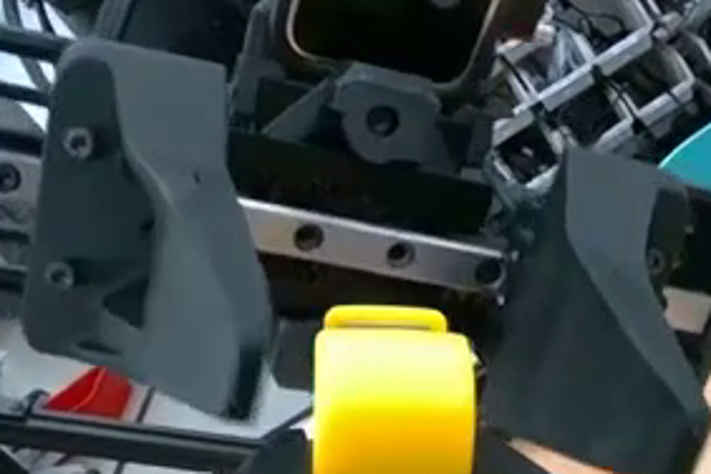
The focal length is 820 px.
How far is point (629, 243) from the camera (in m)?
0.153
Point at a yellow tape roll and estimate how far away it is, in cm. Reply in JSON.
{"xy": [394, 366], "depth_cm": 9.1}
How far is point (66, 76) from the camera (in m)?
0.143
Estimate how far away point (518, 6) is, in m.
0.181
